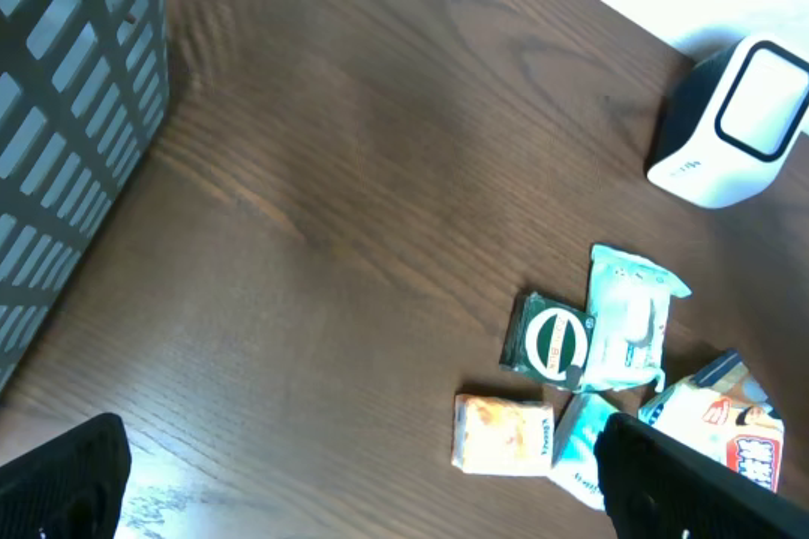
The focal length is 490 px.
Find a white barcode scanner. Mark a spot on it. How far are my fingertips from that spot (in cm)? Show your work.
Where the fingertips would meet: pixel (354, 442), depth ≈ 9.5 cm
White barcode scanner: pixel (739, 104), depth ≈ 39.5 cm
Ahead = object depth − fingertip depth = 39.5 − 9.5 = 30.0 cm
Right of the fingertips ≈ 31.3 cm
Down from the fingertips ≈ -17.1 cm
Total distance = √(ahead² + right² + down²) = √(30.0² + 31.3² + (-17.1)²) = 46.6 cm
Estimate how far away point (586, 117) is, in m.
0.45
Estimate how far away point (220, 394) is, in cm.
34.2
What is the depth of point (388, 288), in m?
0.38
